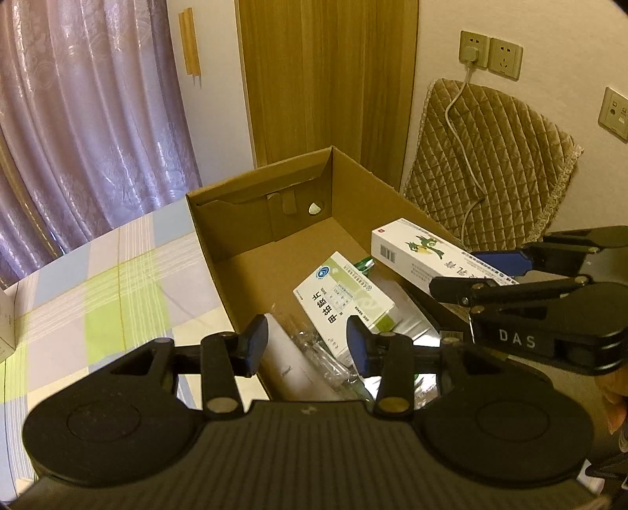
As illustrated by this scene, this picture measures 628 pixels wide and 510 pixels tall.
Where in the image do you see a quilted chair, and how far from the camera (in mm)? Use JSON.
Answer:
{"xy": [491, 177], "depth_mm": 575}

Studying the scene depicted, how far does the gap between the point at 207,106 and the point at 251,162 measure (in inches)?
12.64

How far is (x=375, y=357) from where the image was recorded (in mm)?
98

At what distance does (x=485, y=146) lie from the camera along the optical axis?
22.12 inches

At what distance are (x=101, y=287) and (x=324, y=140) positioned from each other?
0.572m

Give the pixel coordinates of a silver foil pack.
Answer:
(412, 324)

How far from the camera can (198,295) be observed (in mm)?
381

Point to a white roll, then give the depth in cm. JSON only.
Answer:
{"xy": [287, 361], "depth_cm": 25.2}

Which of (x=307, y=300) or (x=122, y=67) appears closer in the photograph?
(x=307, y=300)

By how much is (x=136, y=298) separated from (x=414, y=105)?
2.753 ft

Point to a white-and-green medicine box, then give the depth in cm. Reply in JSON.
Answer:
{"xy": [342, 298], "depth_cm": 28.6}

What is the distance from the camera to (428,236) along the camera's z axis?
22.5cm

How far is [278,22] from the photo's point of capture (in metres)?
0.429

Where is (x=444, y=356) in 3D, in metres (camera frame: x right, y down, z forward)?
(0.043, 0.034, 0.082)

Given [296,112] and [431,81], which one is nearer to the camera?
[296,112]

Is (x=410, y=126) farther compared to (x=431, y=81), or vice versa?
(x=410, y=126)

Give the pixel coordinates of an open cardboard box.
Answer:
[212,239]

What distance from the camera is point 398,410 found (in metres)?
0.058

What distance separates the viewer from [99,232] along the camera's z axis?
1.214 metres

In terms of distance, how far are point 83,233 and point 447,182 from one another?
1559 millimetres

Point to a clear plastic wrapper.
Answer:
(326, 353)

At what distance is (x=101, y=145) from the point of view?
1.013 m

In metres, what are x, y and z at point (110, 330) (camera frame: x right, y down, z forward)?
(-0.282, 0.114, 0.335)
